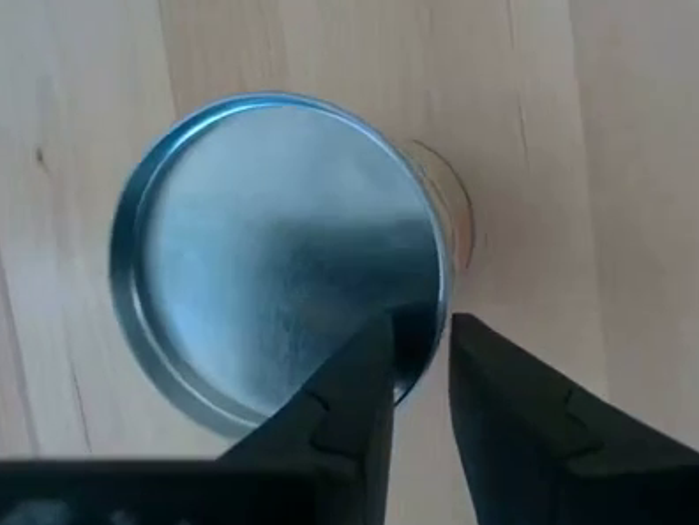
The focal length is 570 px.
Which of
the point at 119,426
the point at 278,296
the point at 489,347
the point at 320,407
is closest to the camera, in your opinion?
the point at 320,407

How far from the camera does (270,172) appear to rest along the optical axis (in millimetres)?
117

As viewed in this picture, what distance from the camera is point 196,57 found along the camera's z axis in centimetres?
19.6

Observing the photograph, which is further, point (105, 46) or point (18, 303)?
point (18, 303)

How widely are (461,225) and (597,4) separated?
75 mm

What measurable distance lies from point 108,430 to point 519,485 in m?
0.200

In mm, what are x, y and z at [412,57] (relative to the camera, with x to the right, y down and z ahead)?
(20, -64, 178)

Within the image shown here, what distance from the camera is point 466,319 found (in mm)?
104

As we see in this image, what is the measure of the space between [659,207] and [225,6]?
153mm

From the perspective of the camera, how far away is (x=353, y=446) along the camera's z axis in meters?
0.060

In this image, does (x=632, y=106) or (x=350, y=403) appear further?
(x=632, y=106)

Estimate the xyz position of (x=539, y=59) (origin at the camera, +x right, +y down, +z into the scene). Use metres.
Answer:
(0.057, -0.061, 0.169)

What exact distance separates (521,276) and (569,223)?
0.022 m

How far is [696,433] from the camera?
174mm

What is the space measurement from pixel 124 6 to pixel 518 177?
0.487 feet

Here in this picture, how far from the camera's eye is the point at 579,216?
17.3cm

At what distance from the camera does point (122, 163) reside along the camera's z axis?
0.689ft

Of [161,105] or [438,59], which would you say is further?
[161,105]

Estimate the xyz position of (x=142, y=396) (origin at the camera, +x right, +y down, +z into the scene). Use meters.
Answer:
(-0.080, 0.052, 0.224)

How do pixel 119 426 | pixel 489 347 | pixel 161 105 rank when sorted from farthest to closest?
pixel 119 426 > pixel 161 105 > pixel 489 347

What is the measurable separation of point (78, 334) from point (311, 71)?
137mm

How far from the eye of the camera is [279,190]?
0.117m

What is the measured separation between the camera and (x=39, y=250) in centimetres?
22.6
